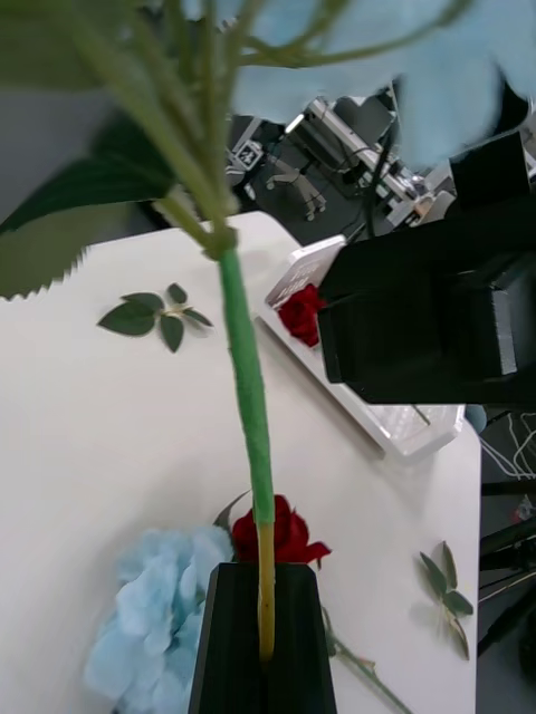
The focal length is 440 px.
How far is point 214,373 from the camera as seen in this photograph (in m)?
0.57

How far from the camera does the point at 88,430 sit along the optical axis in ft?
1.36

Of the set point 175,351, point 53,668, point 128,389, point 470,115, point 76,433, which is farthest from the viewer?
point 175,351

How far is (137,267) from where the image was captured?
1.995 ft

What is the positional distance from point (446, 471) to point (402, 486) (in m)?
0.17

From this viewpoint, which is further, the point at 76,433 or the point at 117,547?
the point at 76,433

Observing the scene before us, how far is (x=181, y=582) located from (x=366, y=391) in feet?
0.74

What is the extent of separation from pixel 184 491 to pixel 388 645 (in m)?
0.28

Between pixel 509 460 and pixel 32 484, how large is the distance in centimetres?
337.0

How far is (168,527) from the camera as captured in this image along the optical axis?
15.91 inches

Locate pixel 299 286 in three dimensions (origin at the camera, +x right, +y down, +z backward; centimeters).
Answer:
(6.4, -13.3, -81.8)

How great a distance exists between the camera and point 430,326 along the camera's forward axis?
5.20 inches

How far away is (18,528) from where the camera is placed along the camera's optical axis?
32.9cm

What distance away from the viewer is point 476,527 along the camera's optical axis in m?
0.74

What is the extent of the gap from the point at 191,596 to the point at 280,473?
0.24 meters

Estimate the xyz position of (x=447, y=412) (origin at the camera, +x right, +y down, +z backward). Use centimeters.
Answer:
(29.7, 9.0, -71.4)

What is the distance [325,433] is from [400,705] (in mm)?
320

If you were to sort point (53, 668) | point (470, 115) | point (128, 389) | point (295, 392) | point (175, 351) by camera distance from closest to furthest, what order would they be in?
point (470, 115), point (53, 668), point (128, 389), point (175, 351), point (295, 392)

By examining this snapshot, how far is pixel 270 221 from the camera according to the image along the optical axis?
3.286 ft

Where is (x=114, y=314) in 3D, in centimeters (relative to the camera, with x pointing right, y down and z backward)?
(-17.8, -5.1, -51.6)

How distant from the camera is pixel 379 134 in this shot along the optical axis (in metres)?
2.76

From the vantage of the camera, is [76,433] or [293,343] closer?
[76,433]

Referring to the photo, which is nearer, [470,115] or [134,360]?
[470,115]
